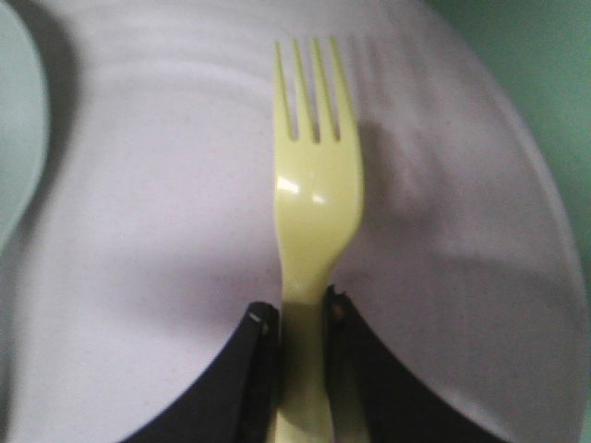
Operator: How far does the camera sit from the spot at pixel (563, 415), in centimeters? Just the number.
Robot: 12.8
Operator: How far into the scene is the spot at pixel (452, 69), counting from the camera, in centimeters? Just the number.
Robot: 13.1
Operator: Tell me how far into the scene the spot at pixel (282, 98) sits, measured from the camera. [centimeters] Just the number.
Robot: 12.1
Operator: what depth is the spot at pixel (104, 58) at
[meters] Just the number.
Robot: 0.141
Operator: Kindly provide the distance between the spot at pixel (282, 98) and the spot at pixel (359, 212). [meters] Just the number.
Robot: 0.037
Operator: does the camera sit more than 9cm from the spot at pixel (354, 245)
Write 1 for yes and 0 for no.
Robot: 1
